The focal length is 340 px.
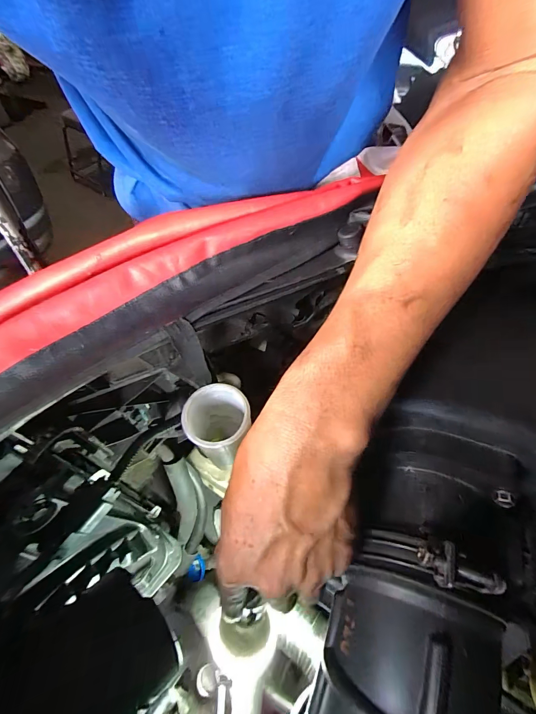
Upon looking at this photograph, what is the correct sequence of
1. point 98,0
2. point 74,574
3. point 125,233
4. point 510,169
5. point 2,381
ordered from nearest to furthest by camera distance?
point 98,0 < point 510,169 < point 2,381 < point 125,233 < point 74,574

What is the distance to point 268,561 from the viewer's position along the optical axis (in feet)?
0.60

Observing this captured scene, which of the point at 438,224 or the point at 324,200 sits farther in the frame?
the point at 324,200

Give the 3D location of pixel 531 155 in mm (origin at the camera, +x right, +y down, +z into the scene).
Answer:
(141, -108, 183)

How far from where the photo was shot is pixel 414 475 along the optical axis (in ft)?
0.74

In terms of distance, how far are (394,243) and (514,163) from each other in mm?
72

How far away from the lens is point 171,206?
1.372 feet

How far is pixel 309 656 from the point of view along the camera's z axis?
408 millimetres

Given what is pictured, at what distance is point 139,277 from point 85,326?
53mm

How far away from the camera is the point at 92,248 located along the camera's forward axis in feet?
0.86

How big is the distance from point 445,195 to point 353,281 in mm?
64

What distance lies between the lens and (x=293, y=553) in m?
0.18

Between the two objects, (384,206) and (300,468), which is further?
(384,206)

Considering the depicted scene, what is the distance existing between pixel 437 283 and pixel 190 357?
177 mm

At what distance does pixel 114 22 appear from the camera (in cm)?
16.2

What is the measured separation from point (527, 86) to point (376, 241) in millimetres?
101

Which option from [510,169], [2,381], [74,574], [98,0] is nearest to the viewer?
[98,0]

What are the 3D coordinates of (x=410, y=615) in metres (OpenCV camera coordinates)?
(0.076, 0.138, 0.183)

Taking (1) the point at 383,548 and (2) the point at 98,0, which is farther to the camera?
(1) the point at 383,548

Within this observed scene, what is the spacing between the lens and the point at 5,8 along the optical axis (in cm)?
16.7

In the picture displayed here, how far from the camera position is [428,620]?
17.3 centimetres

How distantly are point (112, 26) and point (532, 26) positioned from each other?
19.8cm

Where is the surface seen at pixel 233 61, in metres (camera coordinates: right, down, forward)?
(-0.018, -0.156, 0.181)
